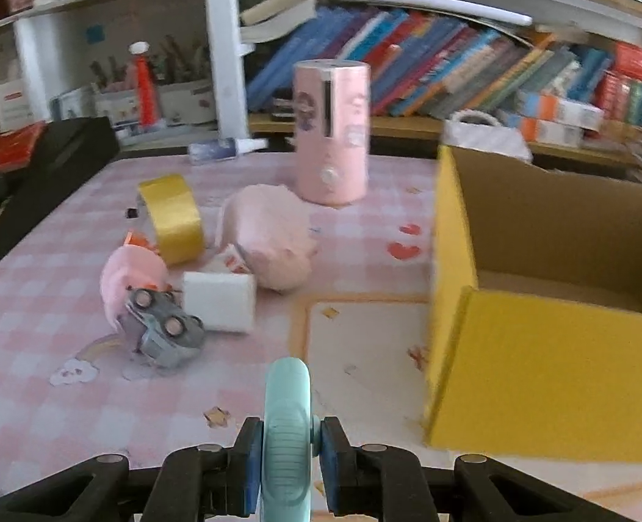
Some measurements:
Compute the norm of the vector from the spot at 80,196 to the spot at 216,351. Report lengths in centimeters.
About 40.4cm apart.
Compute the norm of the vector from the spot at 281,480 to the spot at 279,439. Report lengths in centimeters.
About 1.2cm apart.
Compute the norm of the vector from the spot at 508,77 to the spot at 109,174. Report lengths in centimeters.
About 66.3cm apart.
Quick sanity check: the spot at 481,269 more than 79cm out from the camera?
No.
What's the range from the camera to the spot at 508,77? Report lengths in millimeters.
Estimated at 678mm.
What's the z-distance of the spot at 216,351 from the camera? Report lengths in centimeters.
Somewhere near 32.3cm.
